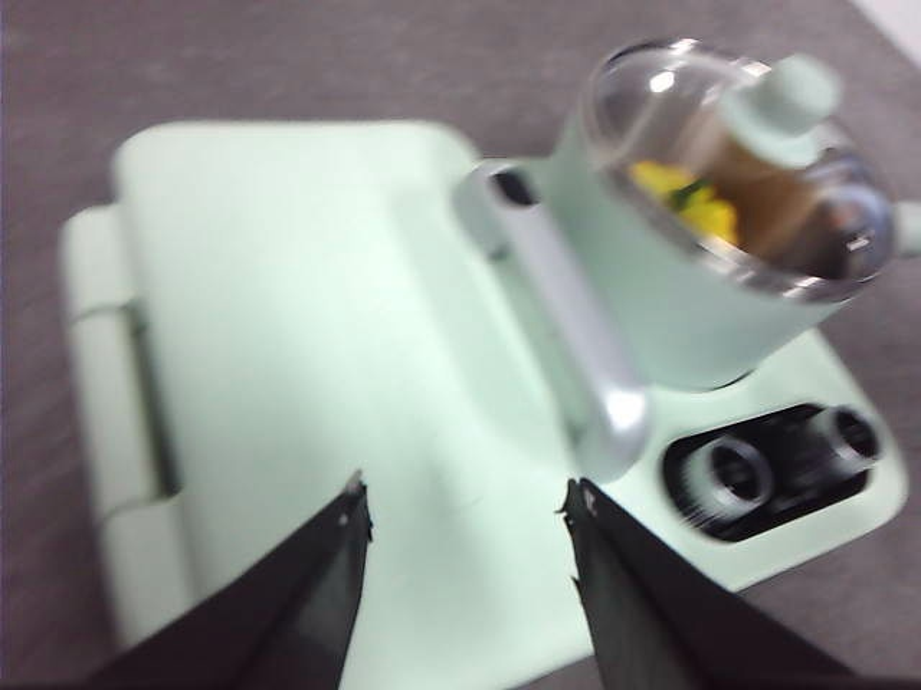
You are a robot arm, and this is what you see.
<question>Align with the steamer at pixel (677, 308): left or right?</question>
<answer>Right.</answer>
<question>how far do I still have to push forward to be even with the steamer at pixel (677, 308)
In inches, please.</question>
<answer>6.6 inches.</answer>
